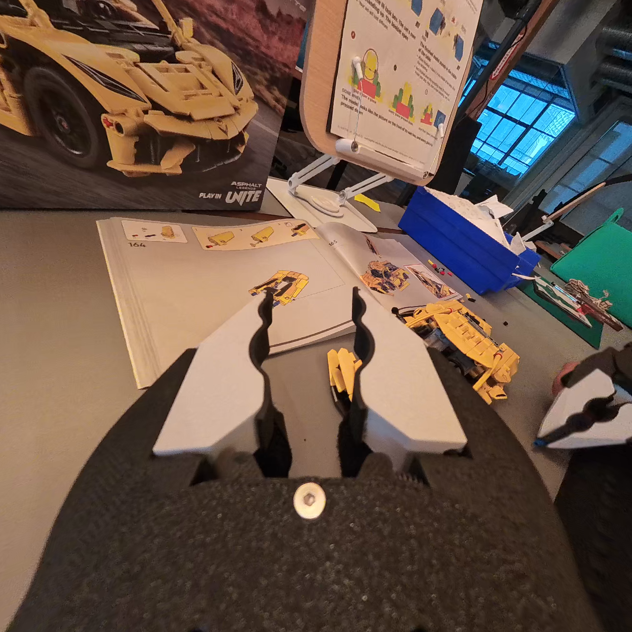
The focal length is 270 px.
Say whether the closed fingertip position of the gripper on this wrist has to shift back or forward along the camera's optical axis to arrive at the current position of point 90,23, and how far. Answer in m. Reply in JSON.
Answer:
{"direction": "forward", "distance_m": 0.033}

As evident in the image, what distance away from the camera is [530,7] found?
0.57 meters

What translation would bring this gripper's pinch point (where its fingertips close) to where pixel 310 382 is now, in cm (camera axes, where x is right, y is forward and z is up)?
(-0.5, 7.5, -7.2)

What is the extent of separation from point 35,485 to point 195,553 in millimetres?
142

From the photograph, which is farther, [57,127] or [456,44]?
[456,44]

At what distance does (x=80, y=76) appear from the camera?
0.20 m

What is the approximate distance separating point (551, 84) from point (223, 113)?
7.06m

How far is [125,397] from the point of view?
16.3 cm

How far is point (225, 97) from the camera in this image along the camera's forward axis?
0.27 meters

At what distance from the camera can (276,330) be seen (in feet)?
0.82

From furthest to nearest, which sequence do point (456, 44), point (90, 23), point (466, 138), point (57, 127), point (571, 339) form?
point (466, 138) → point (571, 339) → point (456, 44) → point (57, 127) → point (90, 23)

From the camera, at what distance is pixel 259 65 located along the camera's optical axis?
275 millimetres

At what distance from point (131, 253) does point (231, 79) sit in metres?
0.20

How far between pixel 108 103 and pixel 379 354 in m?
0.30

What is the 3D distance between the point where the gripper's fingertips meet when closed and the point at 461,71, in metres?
0.56

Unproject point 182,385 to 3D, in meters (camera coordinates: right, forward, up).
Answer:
(-0.039, 0.078, -0.020)

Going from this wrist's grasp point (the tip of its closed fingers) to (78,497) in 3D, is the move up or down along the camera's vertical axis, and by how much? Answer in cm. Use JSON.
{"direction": "down", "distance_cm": 5.1}

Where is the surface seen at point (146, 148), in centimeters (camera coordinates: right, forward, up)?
(-16.3, 25.5, 16.1)

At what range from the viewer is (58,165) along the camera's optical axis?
8.72 inches

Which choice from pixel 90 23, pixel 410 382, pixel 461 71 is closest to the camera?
pixel 410 382

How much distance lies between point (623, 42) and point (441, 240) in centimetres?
598.6

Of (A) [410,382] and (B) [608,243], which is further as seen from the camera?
(B) [608,243]

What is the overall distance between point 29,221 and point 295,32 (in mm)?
315

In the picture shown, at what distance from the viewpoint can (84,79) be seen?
0.20 m

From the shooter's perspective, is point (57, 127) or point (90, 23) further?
point (57, 127)

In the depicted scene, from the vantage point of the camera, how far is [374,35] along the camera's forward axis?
1.081 ft

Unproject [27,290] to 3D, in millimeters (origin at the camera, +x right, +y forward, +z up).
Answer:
(-198, 182, 18)
